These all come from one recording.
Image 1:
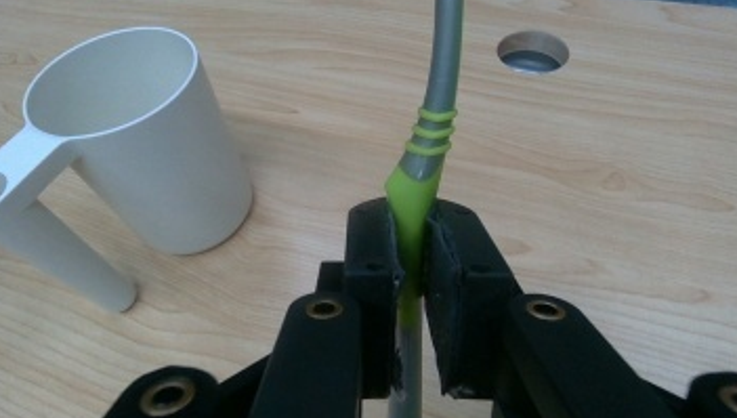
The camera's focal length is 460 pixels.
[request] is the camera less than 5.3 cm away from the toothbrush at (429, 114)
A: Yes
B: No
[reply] B
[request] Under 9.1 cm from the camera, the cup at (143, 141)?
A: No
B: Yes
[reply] A
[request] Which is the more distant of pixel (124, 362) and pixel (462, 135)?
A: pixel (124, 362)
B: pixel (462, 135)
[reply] B
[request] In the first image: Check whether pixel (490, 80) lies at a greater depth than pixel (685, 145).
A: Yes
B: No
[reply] A
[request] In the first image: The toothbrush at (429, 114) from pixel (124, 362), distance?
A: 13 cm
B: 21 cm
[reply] B
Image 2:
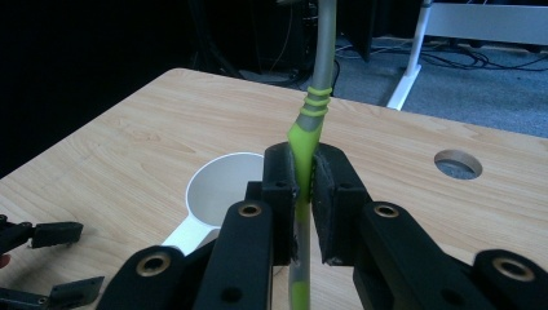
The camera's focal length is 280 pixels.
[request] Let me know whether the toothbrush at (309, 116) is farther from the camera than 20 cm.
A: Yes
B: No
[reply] B
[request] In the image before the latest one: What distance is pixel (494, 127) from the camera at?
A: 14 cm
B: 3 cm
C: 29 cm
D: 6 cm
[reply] C
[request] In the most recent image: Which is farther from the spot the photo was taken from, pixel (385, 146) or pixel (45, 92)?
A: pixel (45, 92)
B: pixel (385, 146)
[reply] A
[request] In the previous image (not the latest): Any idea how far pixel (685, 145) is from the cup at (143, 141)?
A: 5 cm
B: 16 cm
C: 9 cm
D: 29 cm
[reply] D
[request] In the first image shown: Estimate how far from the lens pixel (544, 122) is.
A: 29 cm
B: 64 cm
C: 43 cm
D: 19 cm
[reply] A
